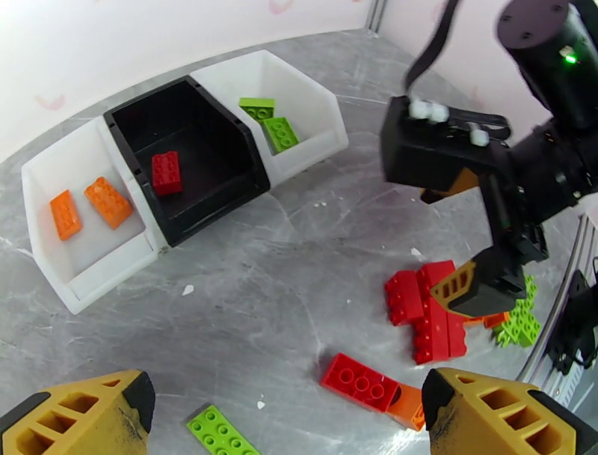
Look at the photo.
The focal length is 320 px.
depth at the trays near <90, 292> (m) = 0.24
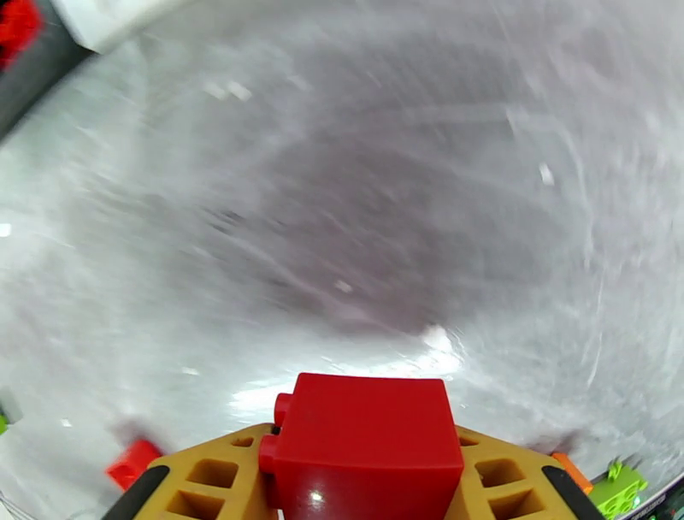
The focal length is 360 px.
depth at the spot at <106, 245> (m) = 0.13
